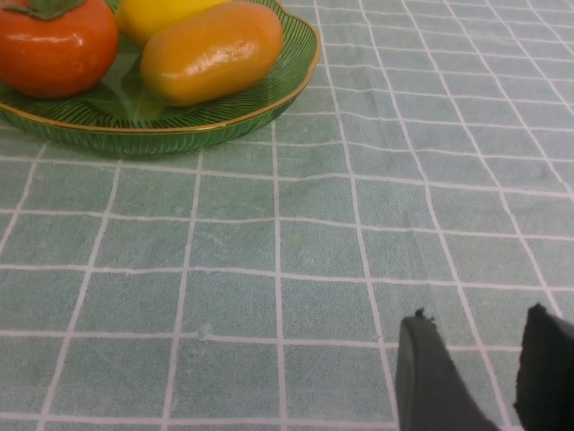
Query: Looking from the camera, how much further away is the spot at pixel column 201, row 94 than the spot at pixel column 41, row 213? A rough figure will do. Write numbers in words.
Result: Seven centimetres
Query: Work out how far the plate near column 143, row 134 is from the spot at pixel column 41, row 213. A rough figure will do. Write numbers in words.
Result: Seven centimetres
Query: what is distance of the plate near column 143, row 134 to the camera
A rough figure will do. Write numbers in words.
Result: Thirty centimetres
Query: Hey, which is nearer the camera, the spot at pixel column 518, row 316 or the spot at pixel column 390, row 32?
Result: The spot at pixel column 518, row 316
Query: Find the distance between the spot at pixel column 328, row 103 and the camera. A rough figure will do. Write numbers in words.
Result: Forty-one centimetres
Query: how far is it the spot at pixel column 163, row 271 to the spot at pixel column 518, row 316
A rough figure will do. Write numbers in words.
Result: Eighteen centimetres
